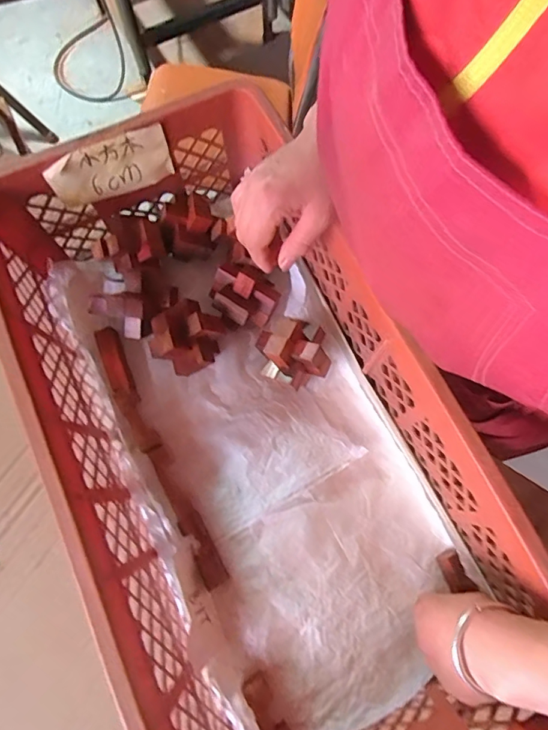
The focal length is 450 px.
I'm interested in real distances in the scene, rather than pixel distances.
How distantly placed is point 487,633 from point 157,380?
41.8 cm

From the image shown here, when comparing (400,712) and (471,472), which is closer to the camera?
(471,472)

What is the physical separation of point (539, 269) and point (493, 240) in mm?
23

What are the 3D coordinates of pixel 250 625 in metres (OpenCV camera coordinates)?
(-0.024, 0.275, 0.489)

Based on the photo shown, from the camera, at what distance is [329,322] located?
55.9 centimetres

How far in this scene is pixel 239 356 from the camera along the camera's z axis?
0.564 meters

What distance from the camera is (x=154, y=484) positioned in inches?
20.23

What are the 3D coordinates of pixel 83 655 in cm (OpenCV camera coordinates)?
(-20.8, 31.8, 51.6)

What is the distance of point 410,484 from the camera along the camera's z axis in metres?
0.527

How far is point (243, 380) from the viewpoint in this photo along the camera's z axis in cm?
55.7

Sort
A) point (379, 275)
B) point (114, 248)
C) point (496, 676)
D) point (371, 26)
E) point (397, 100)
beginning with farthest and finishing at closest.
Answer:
point (114, 248) → point (496, 676) → point (379, 275) → point (371, 26) → point (397, 100)

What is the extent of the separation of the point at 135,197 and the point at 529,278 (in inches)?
18.95

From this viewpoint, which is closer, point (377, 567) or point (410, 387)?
point (410, 387)

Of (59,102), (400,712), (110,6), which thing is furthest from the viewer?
(59,102)

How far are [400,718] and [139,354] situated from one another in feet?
1.549

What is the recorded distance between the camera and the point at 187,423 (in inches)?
21.40

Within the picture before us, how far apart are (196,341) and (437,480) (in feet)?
0.980

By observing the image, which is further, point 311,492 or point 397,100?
point 311,492

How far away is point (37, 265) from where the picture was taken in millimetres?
547

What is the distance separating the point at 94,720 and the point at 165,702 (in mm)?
196

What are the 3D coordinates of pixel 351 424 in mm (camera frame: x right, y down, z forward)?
(94, 72, 549)

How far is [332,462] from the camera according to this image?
1.705ft

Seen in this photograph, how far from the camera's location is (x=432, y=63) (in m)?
0.201
